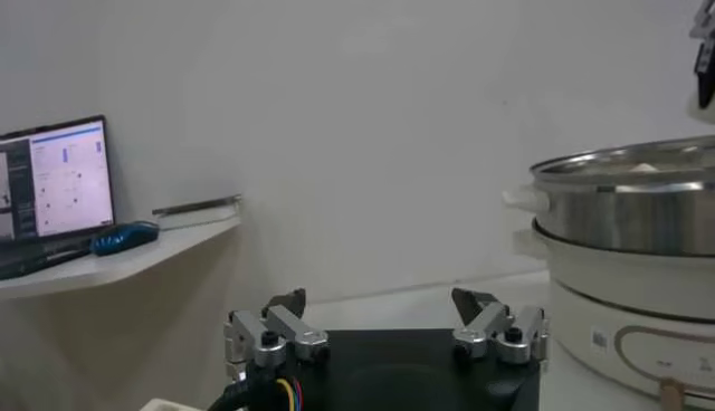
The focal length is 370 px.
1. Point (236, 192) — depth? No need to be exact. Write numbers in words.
seventy-three centimetres
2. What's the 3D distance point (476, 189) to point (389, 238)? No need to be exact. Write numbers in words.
nineteen centimetres
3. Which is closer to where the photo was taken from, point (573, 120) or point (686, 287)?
point (686, 287)
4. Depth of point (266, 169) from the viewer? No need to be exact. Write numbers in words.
seventy-one centimetres
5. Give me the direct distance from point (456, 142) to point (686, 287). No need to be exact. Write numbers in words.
forty-three centimetres
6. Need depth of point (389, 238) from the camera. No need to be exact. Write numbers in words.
seventy-two centimetres
